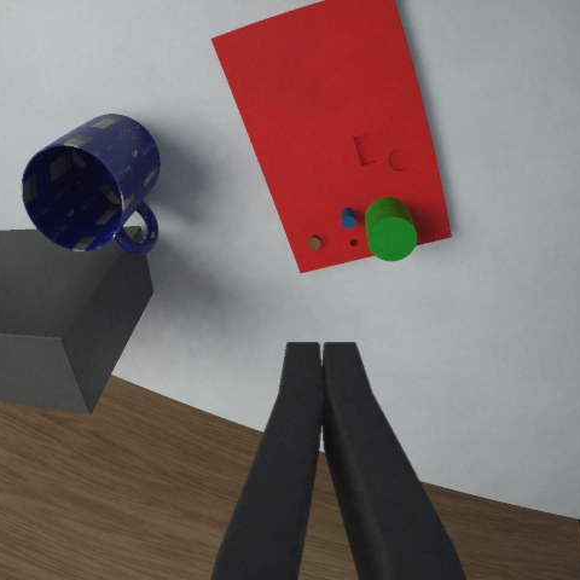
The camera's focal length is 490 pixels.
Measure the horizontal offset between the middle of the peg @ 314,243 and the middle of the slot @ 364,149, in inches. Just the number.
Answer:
3.4
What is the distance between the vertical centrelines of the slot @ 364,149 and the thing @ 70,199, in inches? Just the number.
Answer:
7.9
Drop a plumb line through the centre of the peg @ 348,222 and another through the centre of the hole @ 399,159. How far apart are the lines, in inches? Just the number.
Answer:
2.3
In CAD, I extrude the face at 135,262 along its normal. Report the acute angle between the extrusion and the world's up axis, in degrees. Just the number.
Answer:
90
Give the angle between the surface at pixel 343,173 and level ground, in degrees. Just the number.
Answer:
0
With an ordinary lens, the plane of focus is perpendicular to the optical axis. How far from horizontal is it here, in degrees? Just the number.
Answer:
34
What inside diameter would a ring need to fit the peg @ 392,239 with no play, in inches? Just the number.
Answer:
1.4
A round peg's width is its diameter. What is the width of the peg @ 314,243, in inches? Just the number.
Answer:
0.4
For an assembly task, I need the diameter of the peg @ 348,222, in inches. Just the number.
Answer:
0.4
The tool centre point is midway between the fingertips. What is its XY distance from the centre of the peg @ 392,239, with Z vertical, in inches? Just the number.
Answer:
3.0
